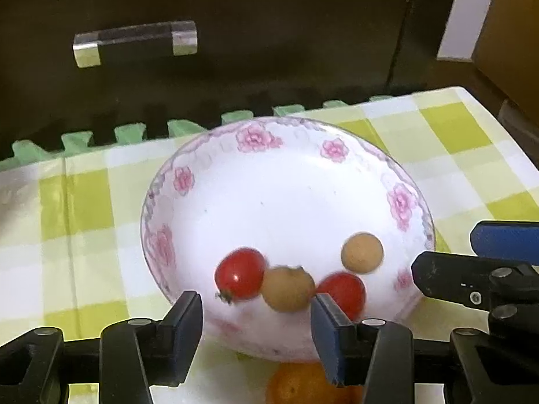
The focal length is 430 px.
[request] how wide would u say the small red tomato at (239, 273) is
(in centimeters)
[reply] Best guess: 2.9 centimeters.
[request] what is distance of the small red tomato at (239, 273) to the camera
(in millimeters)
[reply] I'd estimate 243 millimeters.
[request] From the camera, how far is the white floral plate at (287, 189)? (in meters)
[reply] Roughly 0.313 meters from the viewpoint.
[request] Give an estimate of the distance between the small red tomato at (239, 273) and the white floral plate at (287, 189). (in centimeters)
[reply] Looks like 9.2 centimeters.
